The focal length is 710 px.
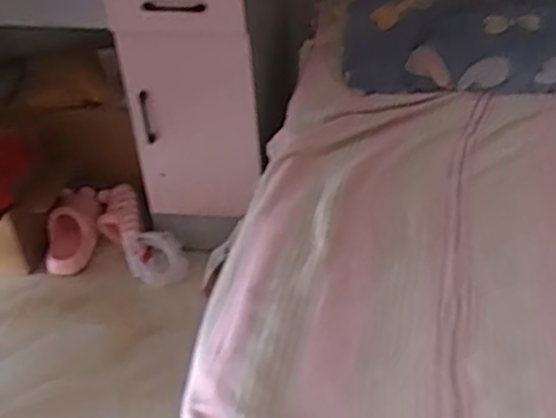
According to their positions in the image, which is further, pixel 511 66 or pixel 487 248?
pixel 511 66

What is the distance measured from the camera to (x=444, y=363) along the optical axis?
0.914 m

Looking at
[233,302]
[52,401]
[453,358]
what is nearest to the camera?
[453,358]

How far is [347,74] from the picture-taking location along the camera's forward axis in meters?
1.562

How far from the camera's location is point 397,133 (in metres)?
1.379

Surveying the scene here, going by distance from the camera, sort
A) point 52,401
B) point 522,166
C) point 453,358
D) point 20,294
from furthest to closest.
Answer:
1. point 20,294
2. point 52,401
3. point 522,166
4. point 453,358

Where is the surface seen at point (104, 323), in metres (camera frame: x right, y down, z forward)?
(-0.378, 0.249, 1.619)

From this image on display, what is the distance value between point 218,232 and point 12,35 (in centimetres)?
62.4

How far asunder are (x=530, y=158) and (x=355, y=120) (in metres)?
0.345

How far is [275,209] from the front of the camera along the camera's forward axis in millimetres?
1204

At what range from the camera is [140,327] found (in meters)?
1.605

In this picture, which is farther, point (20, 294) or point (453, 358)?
point (20, 294)

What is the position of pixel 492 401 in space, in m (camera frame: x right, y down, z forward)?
(0.263, 0.236, 0.867)

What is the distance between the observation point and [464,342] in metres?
0.949

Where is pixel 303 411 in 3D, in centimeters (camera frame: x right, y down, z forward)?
(3.2, 24.2, 86.6)

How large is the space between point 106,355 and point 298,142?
24.66 inches

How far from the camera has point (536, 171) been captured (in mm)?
1256

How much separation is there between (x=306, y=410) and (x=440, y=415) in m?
0.160

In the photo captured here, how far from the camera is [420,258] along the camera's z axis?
1101mm

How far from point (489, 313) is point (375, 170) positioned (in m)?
0.359

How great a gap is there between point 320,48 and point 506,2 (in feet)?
1.521

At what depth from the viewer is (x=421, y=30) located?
1603 millimetres

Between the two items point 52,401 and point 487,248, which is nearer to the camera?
point 487,248
